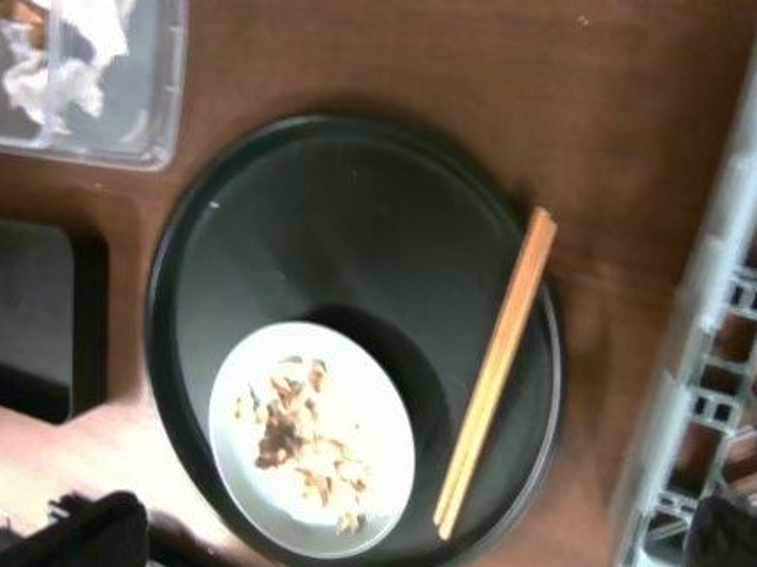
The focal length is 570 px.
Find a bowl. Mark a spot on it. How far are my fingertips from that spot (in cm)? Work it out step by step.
Where the fingertips would meet: pixel (412, 525), depth ≈ 9.5 cm
Bowl: pixel (287, 518), depth ≈ 47.1 cm
Ahead = object depth - fingertip depth = 47.1 - 9.5 = 37.6 cm
Right of the fingertips ≈ -10.4 cm
Down from the fingertips ≈ 13.3 cm
Straight-line distance = √(ahead² + right² + down²) = √(37.6² + (-10.4)² + 13.3²) = 41.2 cm
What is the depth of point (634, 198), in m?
0.352
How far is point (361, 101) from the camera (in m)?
0.418
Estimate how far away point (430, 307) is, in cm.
41.0
